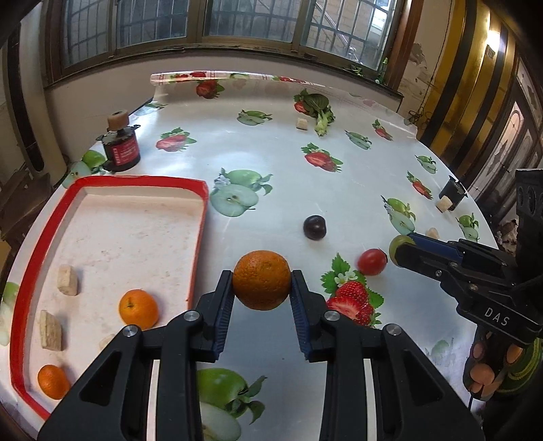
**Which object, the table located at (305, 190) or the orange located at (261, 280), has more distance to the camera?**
the table

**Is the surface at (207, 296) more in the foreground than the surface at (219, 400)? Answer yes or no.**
yes

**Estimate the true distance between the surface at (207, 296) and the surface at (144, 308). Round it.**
8 cm

